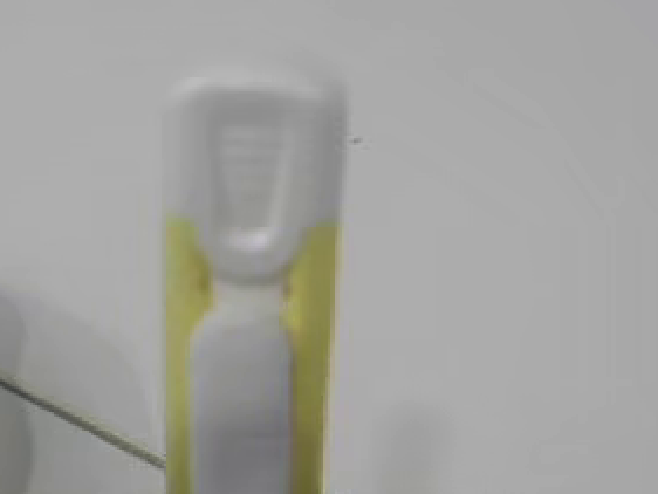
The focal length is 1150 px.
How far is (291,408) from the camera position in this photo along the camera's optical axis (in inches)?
3.76

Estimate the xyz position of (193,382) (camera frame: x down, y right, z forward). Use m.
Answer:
(0.011, -0.011, 0.095)

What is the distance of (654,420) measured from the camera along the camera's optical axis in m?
0.330

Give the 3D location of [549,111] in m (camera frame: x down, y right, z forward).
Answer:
(-0.052, 0.085, 0.455)

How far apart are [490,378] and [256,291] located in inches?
10.28

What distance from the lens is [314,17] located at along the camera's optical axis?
53.1 cm

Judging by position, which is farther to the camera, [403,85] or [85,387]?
[403,85]

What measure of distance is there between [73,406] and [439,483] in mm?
116

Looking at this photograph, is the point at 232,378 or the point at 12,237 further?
the point at 12,237

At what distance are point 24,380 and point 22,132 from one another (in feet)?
0.492

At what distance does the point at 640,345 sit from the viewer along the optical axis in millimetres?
353

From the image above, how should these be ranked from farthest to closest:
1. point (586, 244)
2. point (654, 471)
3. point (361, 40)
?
point (361, 40) → point (586, 244) → point (654, 471)

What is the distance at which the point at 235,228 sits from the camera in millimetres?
92

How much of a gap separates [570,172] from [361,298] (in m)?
0.098

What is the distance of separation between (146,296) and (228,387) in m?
0.300

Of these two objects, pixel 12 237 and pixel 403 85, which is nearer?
pixel 12 237

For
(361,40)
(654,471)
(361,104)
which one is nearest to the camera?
(654,471)

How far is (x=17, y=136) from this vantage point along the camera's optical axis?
0.476m

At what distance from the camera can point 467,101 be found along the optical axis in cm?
46.6

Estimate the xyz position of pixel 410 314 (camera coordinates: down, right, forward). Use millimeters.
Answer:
(22, 26, 371)

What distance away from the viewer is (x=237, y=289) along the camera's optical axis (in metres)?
0.094

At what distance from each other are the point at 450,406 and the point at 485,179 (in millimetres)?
113

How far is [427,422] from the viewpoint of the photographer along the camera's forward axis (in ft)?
1.100
